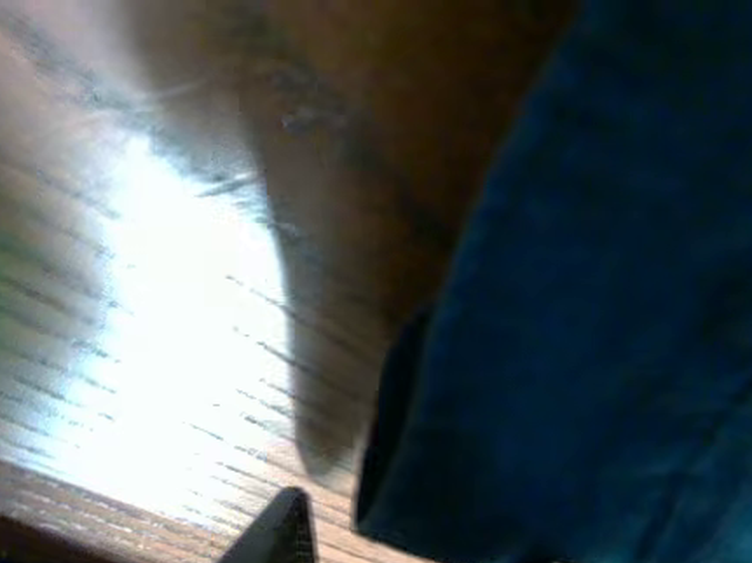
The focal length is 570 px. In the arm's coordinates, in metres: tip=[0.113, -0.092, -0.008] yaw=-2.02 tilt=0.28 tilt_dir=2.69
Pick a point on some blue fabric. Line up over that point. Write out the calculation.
Blue fabric: at (663, 426)
Where the gripper would land: (377, 478)
Offset right in the picture ≈ 0.040 m
Offset up in the picture ≈ 0.026 m
Picture right, in the arm's axes = (cos(yaw), sin(yaw)) = (cos(-2.02), sin(-2.02)) = (-0.434, -0.901)
Picture up, in the arm's axes = (-sin(yaw), cos(yaw)) = (0.901, -0.434)
Move = offset right × picture right + offset up × picture up = 0.040 × (-0.434, -0.901) + 0.026 × (0.901, -0.434) = (0.006, -0.047) m
Target = tip + move = (0.113, -0.092) + (0.006, -0.047) = (0.119, -0.139) m
Length of the move = √(0.006² + (-0.047)²) = 0.047 m
Already lined up (within 0.02 m)? 0.047 ≥ 0.02, so no
